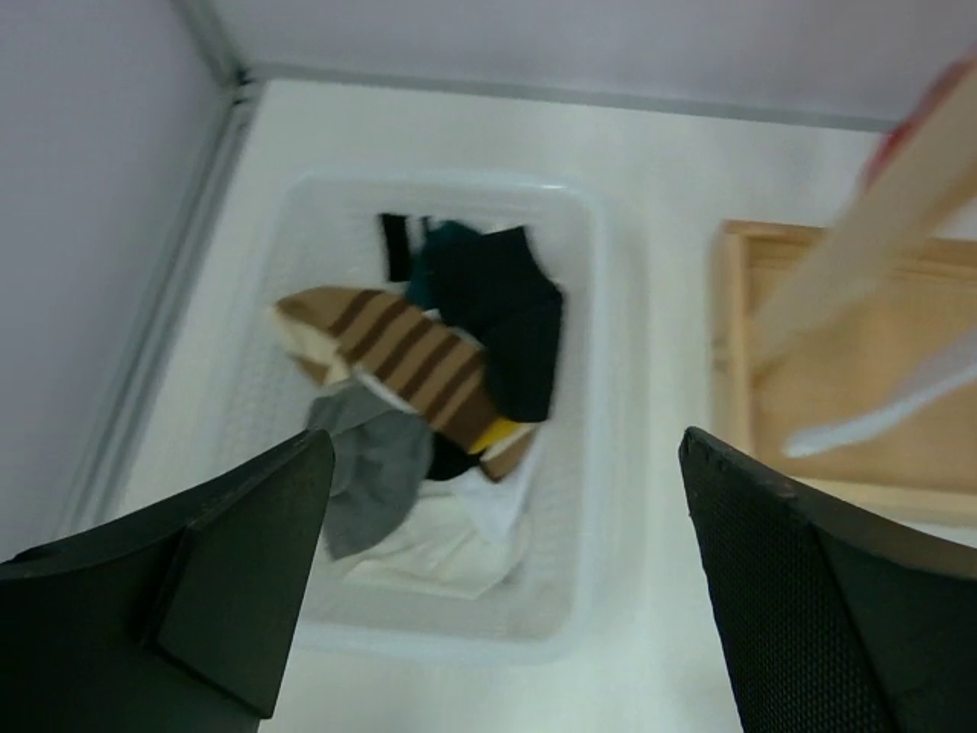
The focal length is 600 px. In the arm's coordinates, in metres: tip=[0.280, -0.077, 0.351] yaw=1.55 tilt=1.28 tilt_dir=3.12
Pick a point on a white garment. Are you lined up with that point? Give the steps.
White garment: at (435, 553)
Spot straight below the gripper: (501, 565)
Gap right in the picture ~ -0.049 m
Gap up in the picture ~ 0.008 m
Picture right, in the arm's axes = (cos(yaw), sin(yaw)) = (cos(1.55), sin(1.55)) = (0.021, 1.000)
Picture up, in the arm's axes = (-sin(yaw), cos(yaw)) = (-1.000, 0.021)
Move = gap right * picture right + gap up * picture up = -0.049 * (0.021, 1.000) + 0.008 * (-1.000, 0.021) = (-0.009, -0.049) m
New position = tip + move = (0.280, -0.077) + (-0.009, -0.049) = (0.271, -0.126) m
Length of the move = sqrt((-0.009)**2 + (-0.049)**2) = 0.050 m
Lined up (within 0.02 m)? 0.050 >= 0.02, so no
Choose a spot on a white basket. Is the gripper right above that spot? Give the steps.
White basket: at (324, 240)
Spot straight below the gripper: (501, 565)
Gap right in the picture ~ -0.151 m
Gap up in the picture ~ 0.258 m
Picture right, in the arm's axes = (cos(yaw), sin(yaw)) = (cos(1.55), sin(1.55)) = (0.021, 1.000)
Picture up, in the arm's axes = (-sin(yaw), cos(yaw)) = (-1.000, 0.021)
Move = gap right * picture right + gap up * picture up = -0.151 * (0.021, 1.000) + 0.258 * (-1.000, 0.021) = (-0.261, -0.146) m
New position = tip + move = (0.280, -0.077) + (-0.261, -0.146) = (0.019, -0.223) m
Length of the move = sqrt((-0.261)**2 + (-0.146)**2) = 0.299 m
Lined up (within 0.02 m)? 0.299 >= 0.02, so no
